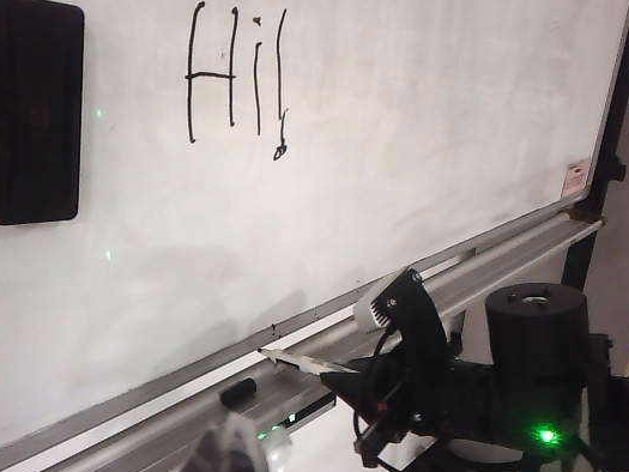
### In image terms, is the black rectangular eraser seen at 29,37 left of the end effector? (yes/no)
yes

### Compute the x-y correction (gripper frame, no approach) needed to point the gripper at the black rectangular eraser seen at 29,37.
12 centimeters to the left / 3 centimeters up

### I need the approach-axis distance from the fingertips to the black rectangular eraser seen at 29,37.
around 24 centimeters

